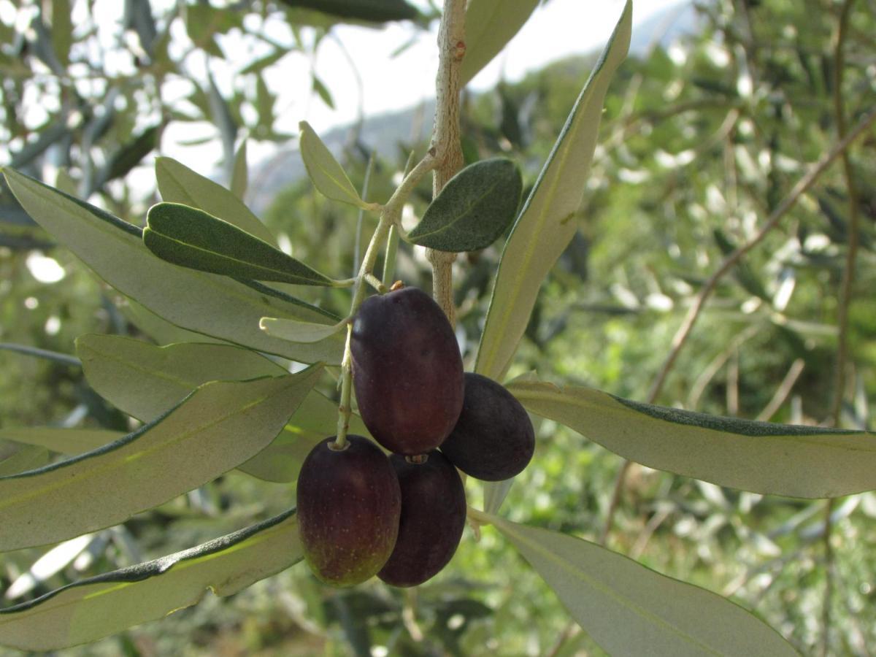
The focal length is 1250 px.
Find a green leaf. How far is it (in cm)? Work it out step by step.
Location: (167, 279)
Opposite edges: (4, 174), (338, 363)
Size in the image = √((338 − 4)² + (363 − 174)²) = 384 px
True size ≈ 5.6 cm
Depth = focal length × true size / size in the image = 1250 × 5.6 / 384 = 18.2 cm
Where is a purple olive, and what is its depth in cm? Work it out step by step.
Location: (406, 371)
Opposite edges: (396, 290), (417, 454)
Size in the image = √((417 − 396)² + (454 − 290)²) = 165 px
True size ≈ 2.1 cm
Depth = focal length × true size / size in the image = 1250 × 2.1 / 165 = 15.9 cm
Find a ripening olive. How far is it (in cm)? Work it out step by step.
Location: (347, 511)
Opposite edges: (346, 584), (350, 435)
Size in the image = √((350 − 346)² + (584 − 435)²) = 149 px
True size ≈ 2.0 cm
Depth = focal length × true size / size in the image = 1250 × 2.0 / 149 = 16.8 cm
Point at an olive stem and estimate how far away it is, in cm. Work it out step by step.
Location: (366, 277)
Opposite edges: (334, 448), (429, 152)
Size in the image = √((429 − 334)² + (448 − 152)²) = 311 px
True size ≈ 4.3 cm
Depth = focal length × true size / size in the image = 1250 × 4.3 / 311 = 17.3 cm
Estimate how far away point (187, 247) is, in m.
0.165
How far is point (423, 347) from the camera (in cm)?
16.1
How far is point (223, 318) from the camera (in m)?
0.185
